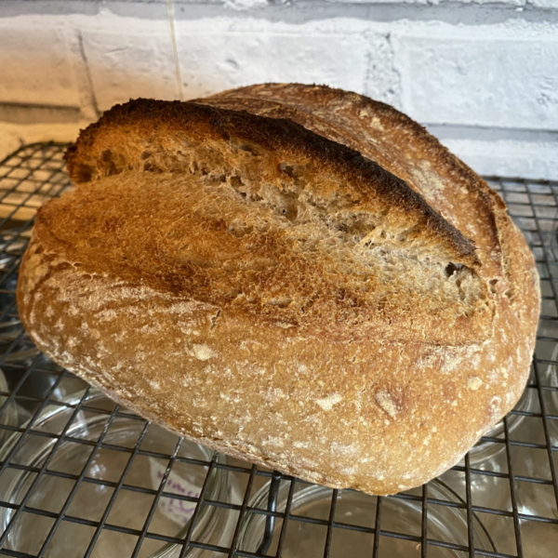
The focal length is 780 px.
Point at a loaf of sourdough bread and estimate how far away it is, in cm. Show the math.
Location: (285, 282)
Endpoints: (40, 211), (531, 352)
Size in pixels = sqrt((531 - 40)**2 + (352 - 211)**2) = 511 px
Real size ~ 21.4 cm
Depth = focal length * real size / size in pixels = 780 * 21.4 / 511 = 32.7 cm
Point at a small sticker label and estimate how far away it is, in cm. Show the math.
Location: (178, 487)
Endpoints: (154, 459), (188, 520)
Size in pixels = sqrt((188 - 154)**2 + (520 - 459)**2) = 70 px
Real size ~ 3.1 cm
Depth = focal length * real size / size in pixels = 780 * 3.1 / 70 = 34.5 cm
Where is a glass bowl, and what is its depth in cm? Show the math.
Location: (360, 516)
Endpoints: (243, 522), (483, 527)
Size in pixels = sqrt((483 - 243)**2 + (527 - 522)**2) = 240 px
Real size ~ 10.5 cm
Depth = focal length * real size / size in pixels = 780 * 10.5 / 240 = 34.1 cm
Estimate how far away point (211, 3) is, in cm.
43.7
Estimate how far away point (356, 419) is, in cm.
30.5
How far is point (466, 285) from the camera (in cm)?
33.1
